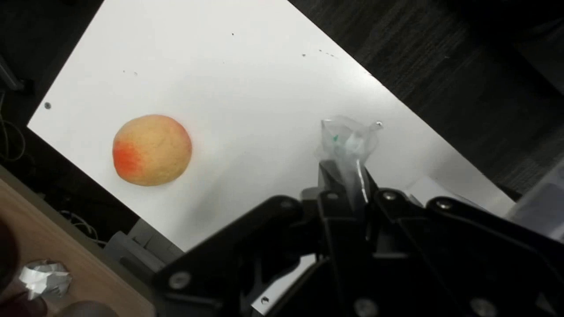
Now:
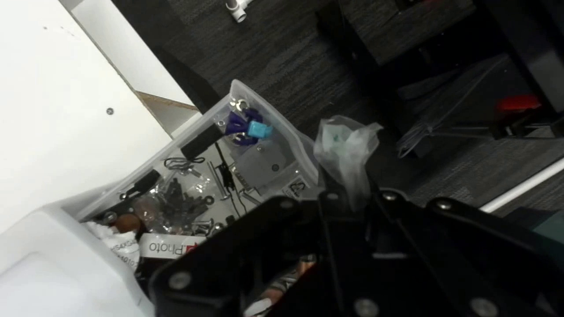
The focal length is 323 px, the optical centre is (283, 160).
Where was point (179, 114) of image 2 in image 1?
hidden
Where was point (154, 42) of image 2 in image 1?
hidden
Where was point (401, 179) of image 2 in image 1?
[538, 123]
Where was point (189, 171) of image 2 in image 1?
out of view
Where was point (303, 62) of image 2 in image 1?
[408, 19]
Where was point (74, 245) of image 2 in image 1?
out of view
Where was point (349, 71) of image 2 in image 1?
[462, 17]
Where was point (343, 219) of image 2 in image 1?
on the gripper
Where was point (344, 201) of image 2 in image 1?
on the gripper
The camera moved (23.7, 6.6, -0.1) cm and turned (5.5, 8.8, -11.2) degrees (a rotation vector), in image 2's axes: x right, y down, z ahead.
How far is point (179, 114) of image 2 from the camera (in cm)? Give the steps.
Same point in image 1: hidden, so can't triangulate
Estimated depth ≈ 55.9 cm
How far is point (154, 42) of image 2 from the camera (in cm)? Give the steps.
Same point in image 1: hidden, so can't triangulate
Estimated depth ≈ 111.2 cm
